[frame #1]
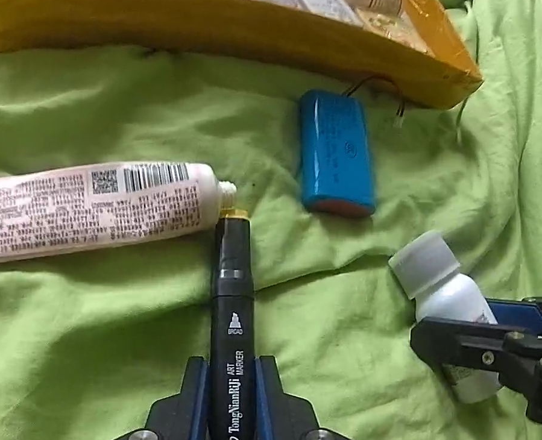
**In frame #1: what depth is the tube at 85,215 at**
4.4 in

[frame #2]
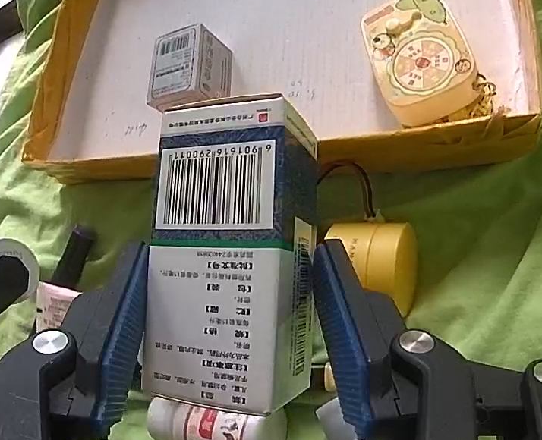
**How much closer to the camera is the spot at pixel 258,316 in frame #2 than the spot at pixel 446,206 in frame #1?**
3.7 in

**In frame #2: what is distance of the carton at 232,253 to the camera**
4.1 in

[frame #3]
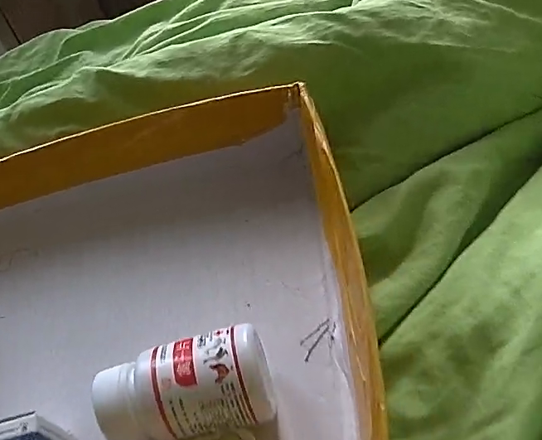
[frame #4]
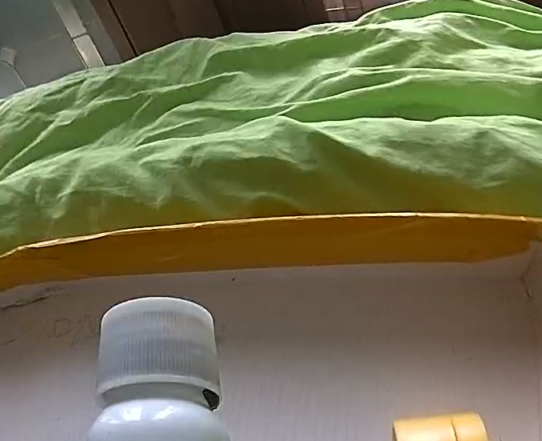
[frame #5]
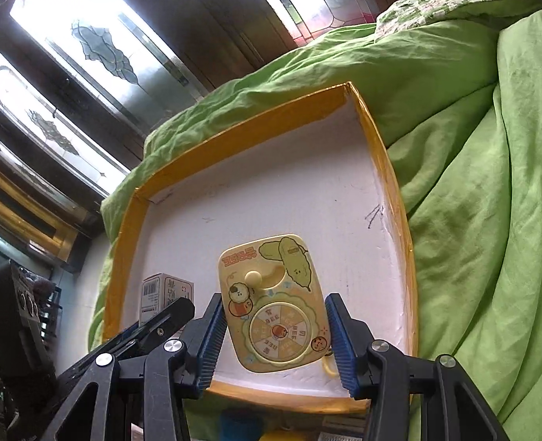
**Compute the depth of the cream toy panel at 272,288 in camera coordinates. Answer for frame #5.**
4.0 in

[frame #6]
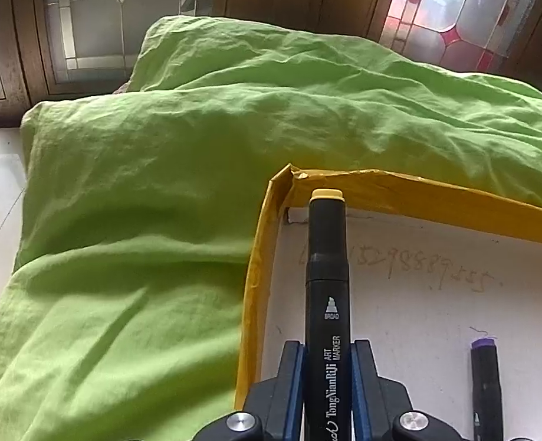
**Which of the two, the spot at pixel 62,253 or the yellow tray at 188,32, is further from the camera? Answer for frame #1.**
the yellow tray at 188,32

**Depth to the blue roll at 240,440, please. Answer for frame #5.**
4.7 in

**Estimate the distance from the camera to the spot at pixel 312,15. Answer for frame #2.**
9.7 in

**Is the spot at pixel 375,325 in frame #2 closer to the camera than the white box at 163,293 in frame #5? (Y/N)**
Y

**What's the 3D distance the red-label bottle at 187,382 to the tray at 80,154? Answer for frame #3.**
5.7 in

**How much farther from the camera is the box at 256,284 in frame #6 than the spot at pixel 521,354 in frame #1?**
1.9 in

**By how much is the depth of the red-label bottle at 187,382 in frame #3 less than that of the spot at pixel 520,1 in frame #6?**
18.5 in

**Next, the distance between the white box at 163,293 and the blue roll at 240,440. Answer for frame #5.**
5.1 in

